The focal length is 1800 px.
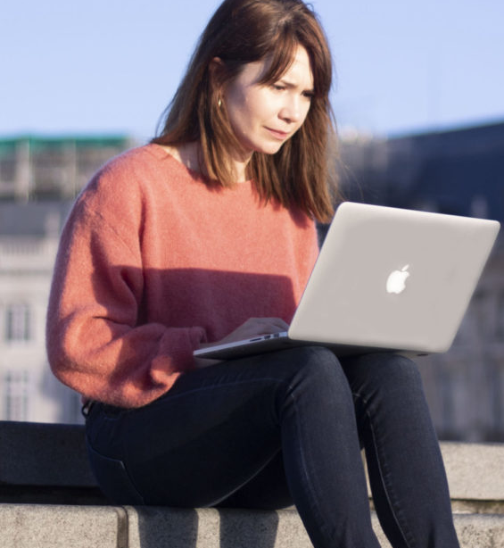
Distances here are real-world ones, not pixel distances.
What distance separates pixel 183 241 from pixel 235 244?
5.8 inches

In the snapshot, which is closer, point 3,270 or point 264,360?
point 264,360

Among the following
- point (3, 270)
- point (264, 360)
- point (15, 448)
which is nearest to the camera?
point (264, 360)

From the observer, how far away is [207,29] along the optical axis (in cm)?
389

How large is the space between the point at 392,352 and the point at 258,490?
0.41m

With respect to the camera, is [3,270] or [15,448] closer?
[15,448]

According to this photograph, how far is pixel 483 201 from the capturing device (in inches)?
1991

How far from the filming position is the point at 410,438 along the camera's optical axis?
3.41m

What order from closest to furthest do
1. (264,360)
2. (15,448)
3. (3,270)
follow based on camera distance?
(264,360) → (15,448) → (3,270)

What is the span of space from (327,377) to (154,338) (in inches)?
17.1

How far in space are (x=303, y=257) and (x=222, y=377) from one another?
69 cm

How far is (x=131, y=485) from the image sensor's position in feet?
11.9

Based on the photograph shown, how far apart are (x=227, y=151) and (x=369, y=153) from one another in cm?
4971

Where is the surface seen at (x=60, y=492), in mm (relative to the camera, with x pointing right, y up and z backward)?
(-446, -508, -4189)

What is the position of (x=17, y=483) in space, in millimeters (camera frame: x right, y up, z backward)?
(-536, -478, -4115)

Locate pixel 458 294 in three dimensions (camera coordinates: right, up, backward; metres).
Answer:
(0.41, -0.04, -3.56)

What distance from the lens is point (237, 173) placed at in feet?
13.1

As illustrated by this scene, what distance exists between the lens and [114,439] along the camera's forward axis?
360 centimetres

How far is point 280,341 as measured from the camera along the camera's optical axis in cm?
341

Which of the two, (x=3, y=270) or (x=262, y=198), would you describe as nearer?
(x=262, y=198)

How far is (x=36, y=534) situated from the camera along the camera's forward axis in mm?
3489

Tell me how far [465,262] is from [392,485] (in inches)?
18.6

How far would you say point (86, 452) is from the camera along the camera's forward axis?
4.20 m
